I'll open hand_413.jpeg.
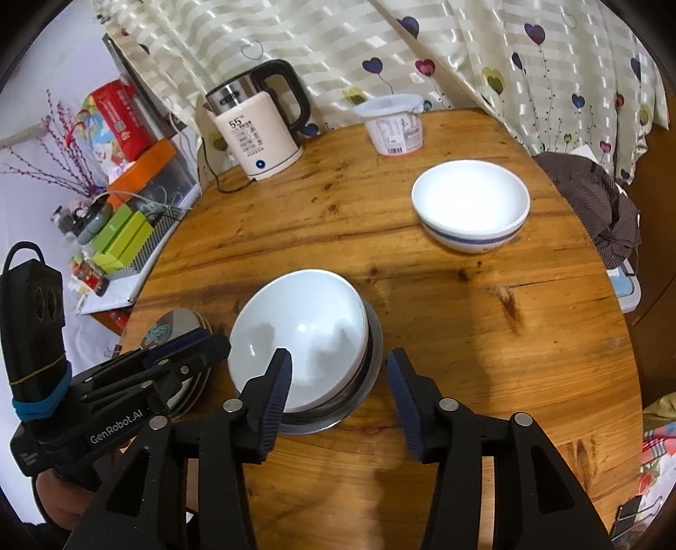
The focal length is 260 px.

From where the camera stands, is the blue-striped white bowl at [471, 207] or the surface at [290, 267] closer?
The blue-striped white bowl at [471, 207].
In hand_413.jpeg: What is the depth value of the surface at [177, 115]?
~18.0 inches.
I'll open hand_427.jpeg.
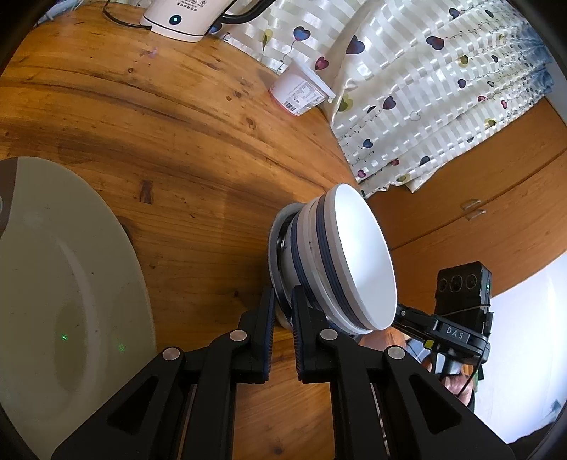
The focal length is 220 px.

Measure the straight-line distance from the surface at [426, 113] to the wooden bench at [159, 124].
~37.8 inches.
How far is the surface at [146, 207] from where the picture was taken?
~4.9 inches.
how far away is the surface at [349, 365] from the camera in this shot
~2.4 inches.
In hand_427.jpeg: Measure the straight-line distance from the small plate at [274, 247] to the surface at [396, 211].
~40.8 inches.
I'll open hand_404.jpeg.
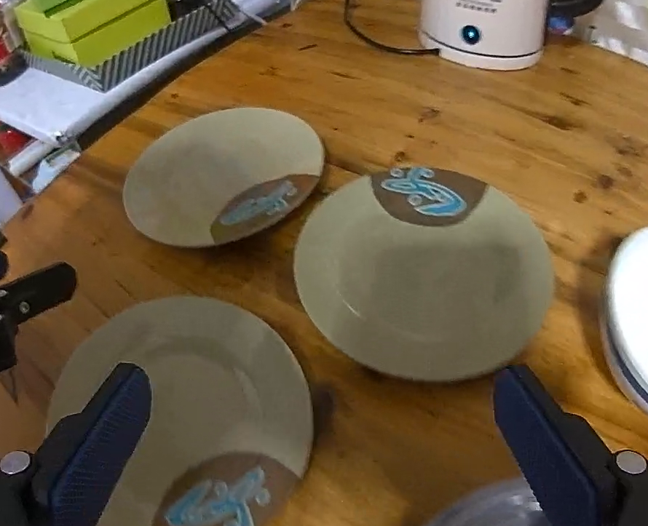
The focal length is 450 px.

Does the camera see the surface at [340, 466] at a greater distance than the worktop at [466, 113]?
No.
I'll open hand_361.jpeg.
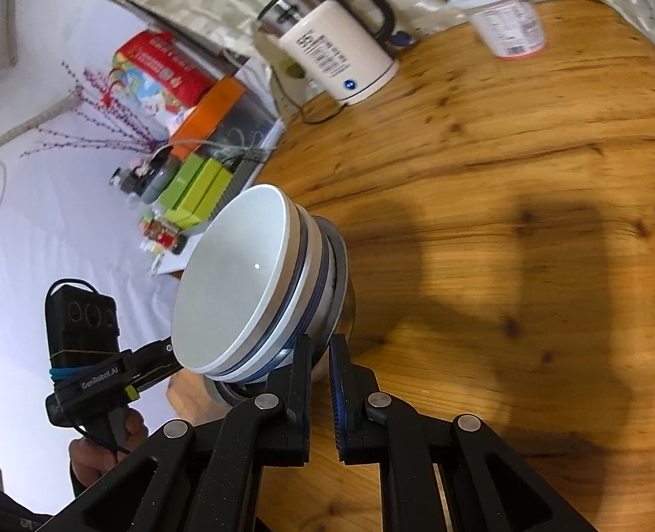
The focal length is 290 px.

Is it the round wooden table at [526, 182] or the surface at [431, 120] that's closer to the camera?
The round wooden table at [526, 182].
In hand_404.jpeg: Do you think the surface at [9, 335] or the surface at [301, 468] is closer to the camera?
The surface at [9, 335].
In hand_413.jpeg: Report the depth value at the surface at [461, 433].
~2.4 inches.
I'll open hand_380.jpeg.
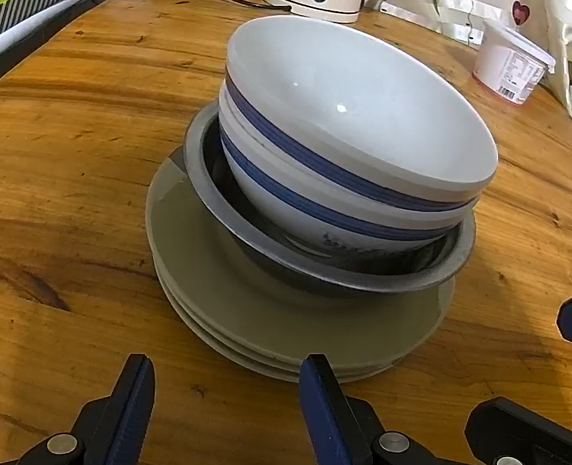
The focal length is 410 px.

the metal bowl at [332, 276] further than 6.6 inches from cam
No.
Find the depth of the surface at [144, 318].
~6.6 inches.
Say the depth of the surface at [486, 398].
~7.2 inches.
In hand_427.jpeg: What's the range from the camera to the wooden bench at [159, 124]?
~6.0 inches.
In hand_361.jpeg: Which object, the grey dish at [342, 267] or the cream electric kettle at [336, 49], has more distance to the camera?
The cream electric kettle.
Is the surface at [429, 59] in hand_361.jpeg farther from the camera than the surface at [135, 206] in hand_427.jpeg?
Yes.
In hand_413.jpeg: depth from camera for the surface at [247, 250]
~14.7 inches.
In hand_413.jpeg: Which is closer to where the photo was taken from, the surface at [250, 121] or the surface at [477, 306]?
The surface at [477, 306].
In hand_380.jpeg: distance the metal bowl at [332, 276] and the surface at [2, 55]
~18.1 inches.
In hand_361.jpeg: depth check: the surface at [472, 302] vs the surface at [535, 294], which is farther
The surface at [472, 302].
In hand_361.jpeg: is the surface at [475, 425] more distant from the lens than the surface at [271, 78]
No.
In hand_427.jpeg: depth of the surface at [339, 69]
~18.3 inches.
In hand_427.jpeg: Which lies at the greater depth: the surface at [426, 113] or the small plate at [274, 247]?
The surface at [426, 113].
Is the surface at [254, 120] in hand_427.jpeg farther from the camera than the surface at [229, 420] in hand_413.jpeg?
Yes.
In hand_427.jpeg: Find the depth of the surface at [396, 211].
~38.7 inches.
